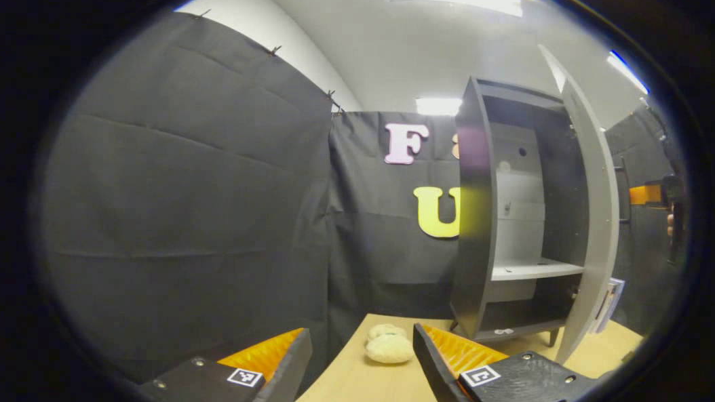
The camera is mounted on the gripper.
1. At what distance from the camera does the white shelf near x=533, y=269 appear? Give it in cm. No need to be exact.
Looking through the camera, the white shelf near x=533, y=269 is about 40 centimeters away.
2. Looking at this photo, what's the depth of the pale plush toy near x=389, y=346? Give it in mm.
The depth of the pale plush toy near x=389, y=346 is 408 millimeters.
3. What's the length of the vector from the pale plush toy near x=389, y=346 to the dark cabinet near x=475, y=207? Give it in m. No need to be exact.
Straight-line distance, the pale plush toy near x=389, y=346 to the dark cabinet near x=475, y=207: 0.46 meters.
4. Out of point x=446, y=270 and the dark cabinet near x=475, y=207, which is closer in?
Of the two, point x=446, y=270 and the dark cabinet near x=475, y=207, the one nearest the camera is the dark cabinet near x=475, y=207.
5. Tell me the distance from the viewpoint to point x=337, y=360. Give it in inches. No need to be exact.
In this image, the depth of point x=337, y=360 is roughly 16 inches.
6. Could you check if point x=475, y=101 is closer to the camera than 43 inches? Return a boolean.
True
